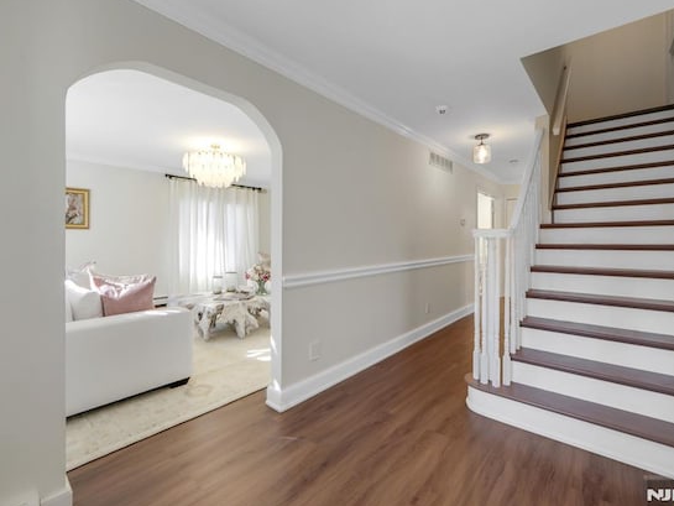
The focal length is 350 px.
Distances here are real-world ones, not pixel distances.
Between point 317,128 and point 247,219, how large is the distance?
15.3 feet

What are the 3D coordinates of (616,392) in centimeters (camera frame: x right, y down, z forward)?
(161, 81, 207)

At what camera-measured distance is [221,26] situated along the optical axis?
1.93 metres

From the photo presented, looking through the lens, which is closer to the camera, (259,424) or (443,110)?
(259,424)

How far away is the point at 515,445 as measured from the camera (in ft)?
6.62

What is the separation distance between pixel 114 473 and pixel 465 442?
1886 mm

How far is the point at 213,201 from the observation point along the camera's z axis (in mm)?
6409

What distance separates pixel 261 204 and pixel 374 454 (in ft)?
20.0

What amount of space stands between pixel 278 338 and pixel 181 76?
1690 mm

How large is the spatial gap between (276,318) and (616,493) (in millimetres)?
1974

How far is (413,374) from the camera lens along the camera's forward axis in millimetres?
3050

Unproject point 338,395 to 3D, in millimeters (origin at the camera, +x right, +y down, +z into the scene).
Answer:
(5, 1074, 2644)

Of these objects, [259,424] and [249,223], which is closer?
[259,424]

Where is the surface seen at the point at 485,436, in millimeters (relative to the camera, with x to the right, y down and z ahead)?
(878, 1087, 2110)

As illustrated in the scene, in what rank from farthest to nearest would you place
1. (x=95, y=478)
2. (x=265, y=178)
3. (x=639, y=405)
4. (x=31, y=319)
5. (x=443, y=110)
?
(x=265, y=178) > (x=443, y=110) > (x=639, y=405) > (x=95, y=478) > (x=31, y=319)

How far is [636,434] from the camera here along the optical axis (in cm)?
184

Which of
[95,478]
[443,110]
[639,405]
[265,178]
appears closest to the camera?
[95,478]

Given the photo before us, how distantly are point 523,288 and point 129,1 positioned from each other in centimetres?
295

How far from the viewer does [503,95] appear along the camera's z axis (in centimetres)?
297

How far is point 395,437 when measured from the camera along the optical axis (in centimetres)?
209

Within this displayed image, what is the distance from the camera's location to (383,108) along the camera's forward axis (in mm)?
3171

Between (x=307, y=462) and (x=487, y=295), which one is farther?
(x=487, y=295)

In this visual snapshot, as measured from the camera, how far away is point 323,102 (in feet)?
8.88
